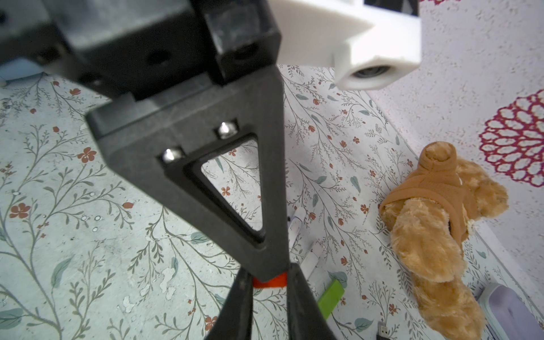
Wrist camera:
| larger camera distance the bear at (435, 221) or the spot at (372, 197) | spot at (372, 197) |
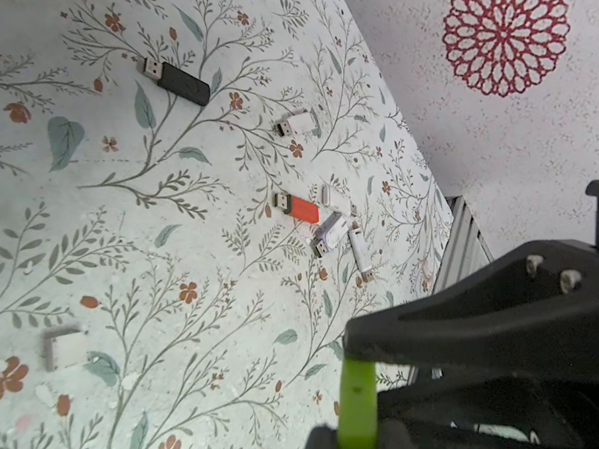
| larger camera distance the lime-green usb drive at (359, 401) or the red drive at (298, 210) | red drive |
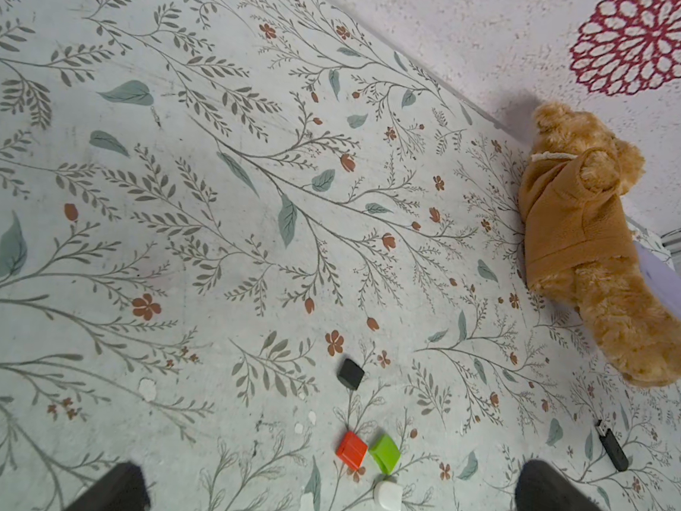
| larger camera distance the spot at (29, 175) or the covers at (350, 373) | covers at (350, 373) |
